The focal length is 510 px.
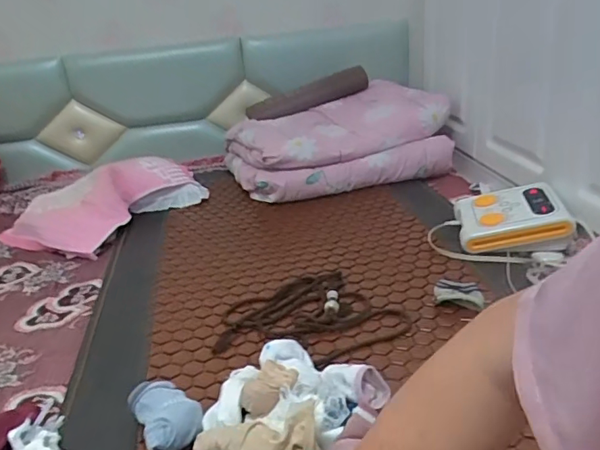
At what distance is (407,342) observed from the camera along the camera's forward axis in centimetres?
78.2

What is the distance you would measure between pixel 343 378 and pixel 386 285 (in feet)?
1.04

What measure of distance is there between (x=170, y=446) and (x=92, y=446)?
134 millimetres

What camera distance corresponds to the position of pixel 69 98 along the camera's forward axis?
5.468 feet

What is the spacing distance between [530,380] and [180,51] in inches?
63.12

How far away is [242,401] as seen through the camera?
1.992ft

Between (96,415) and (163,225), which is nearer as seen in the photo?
(96,415)

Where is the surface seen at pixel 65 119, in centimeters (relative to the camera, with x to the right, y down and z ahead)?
(-78.7, -35.2, 172.4)

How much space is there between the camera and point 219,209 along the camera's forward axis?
4.407 feet

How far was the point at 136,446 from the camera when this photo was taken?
0.63 metres

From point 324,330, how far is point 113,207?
71.5cm

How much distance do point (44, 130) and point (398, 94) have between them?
1.20m

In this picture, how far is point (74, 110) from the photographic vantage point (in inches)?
66.53

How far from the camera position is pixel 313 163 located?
1.29 m

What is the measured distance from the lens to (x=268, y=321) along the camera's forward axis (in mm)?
865

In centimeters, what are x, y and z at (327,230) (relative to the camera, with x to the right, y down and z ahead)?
(6.2, 1.1, 116.3)

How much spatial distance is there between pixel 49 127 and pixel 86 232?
73.3 centimetres

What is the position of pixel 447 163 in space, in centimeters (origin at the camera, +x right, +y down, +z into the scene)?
(40.2, -16.6, 140.1)

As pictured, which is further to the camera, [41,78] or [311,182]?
[41,78]

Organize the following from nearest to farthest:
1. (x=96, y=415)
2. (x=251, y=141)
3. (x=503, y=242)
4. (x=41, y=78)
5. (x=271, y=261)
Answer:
(x=96, y=415) < (x=503, y=242) < (x=271, y=261) < (x=251, y=141) < (x=41, y=78)

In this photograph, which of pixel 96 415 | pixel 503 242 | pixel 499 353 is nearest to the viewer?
pixel 499 353

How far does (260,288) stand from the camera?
96.4 cm

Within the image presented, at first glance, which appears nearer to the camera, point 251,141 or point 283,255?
point 283,255
